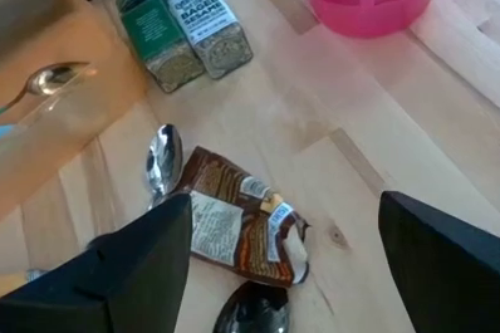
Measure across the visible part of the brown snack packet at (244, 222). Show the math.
Physical span: about 6.2 cm
Endpoints: (226, 267), (262, 182)
Span in the image = sqrt((262 - 226)^2 + (267 - 182)^2) = 92 px
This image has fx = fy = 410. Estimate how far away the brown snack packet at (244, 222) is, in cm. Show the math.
Distance from the camera = focal length * physical span / span in the image = 410 * 6.2 / 92 = 27.6 cm
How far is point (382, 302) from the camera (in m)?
0.246
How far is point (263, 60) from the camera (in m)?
0.354
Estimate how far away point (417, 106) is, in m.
0.298
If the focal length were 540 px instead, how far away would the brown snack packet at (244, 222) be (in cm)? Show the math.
Distance from the camera = focal length * physical span / span in the image = 540 * 6.2 / 92 = 36.4 cm
